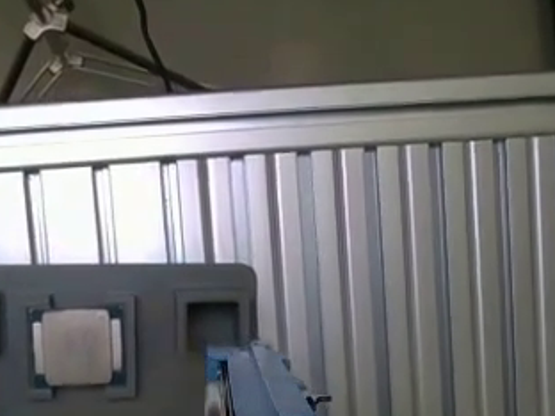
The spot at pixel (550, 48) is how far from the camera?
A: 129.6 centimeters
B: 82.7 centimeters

A

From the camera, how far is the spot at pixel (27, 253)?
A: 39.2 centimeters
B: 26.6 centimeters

A

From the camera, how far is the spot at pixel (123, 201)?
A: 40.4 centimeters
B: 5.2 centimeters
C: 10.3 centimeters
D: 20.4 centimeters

A

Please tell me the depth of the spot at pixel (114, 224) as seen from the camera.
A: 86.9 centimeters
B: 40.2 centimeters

B

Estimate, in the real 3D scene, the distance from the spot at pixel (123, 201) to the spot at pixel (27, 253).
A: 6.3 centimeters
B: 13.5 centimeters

A

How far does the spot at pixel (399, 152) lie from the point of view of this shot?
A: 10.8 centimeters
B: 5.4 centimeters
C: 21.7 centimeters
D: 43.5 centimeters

D

